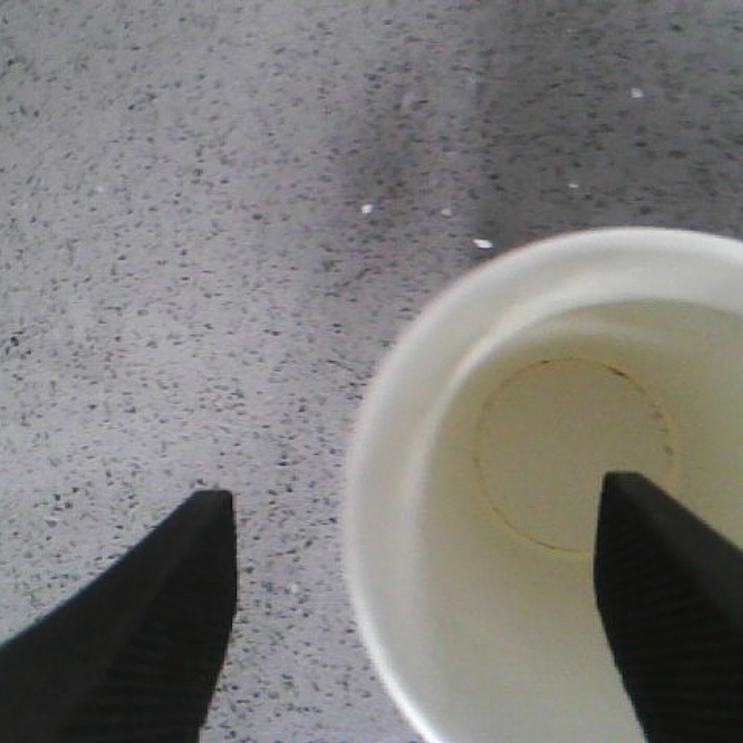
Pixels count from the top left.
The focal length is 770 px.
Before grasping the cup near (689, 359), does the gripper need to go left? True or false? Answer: false
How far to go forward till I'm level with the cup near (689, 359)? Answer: 0.057 meters
